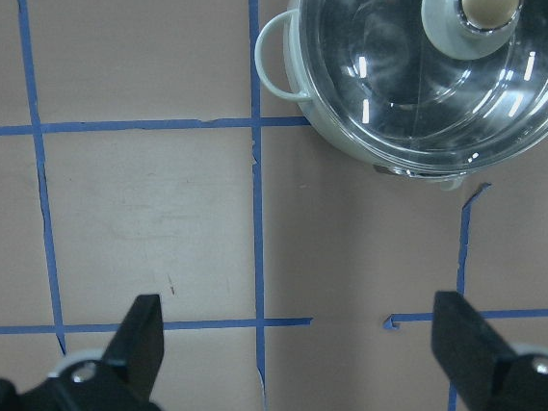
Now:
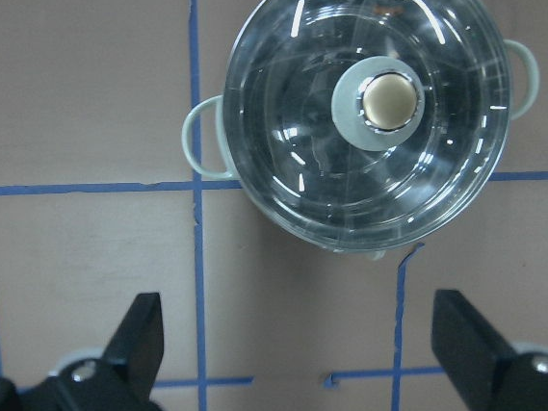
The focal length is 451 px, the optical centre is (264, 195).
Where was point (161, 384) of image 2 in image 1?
[218, 324]
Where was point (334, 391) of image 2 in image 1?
[395, 333]
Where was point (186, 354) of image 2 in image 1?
[243, 295]
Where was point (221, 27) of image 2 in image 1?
out of view
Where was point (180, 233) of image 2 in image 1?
[238, 171]
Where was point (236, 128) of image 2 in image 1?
[313, 40]
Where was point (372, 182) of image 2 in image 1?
[443, 110]
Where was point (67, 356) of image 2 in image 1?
[125, 296]
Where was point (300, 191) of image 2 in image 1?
[369, 120]
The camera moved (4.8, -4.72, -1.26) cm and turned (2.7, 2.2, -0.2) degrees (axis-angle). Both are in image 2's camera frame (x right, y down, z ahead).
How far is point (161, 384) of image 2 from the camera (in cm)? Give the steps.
In image 1: (218, 324)
Lens distortion: small
Corrected for the turn = (218, 324) rotated by (-2.7, -2.2, 0.2) degrees = (199, 348)
Parallax in x = 199 - 161 = 38 px
Pixels from centre = 199 - 264 = -65 px
Depth = (focal length * move right - pixels from centre * move ahead) / parallax = (451 * 4.8 - (-65) * (-1.26)) / 38 = (2164.8 - 81.9) / 38 = 2082.9 / 38 = 54.8 cm
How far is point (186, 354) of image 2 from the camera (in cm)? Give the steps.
In image 1: (243, 295)
Lens distortion: small
Corrected for the turn = (243, 295) rotated by (-2.7, -2.2, 0.2) degrees = (225, 318)
Parallax in x = 225 - 186 = 39 px
Pixels from centre = 225 - 264 = -39 px
Depth = (focal length * move right - pixels from centre * move ahead) / parallax = (451 * 4.8 - (-39) * (-1.26)) / 39 = (2164.8 - 49.14) / 39 = 2115.66 / 39 = 54.2 cm
